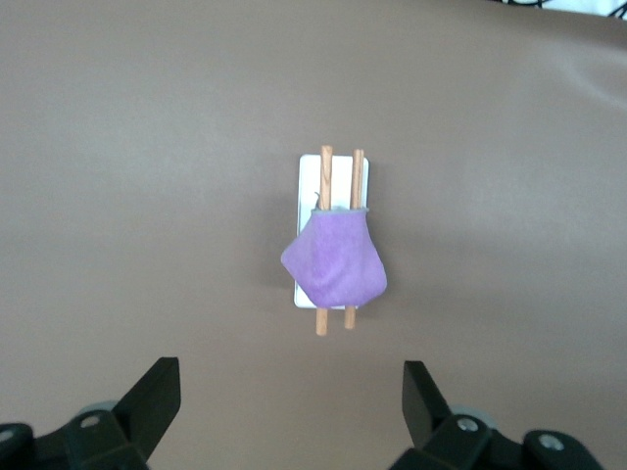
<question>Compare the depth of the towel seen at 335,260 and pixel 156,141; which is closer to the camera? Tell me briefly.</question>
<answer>Closer: the towel seen at 335,260</answer>
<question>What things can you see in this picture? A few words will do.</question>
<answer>Purple cloth, two wooden sticks, white rectangular object, black gripper fingers, dark cables</answer>
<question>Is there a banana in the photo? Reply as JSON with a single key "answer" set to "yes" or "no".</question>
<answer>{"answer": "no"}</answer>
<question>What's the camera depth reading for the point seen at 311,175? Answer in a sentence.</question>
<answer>The camera is 58.9 centimeters from the point seen at 311,175.</answer>
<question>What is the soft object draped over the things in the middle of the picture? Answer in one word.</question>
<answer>Cloth</answer>
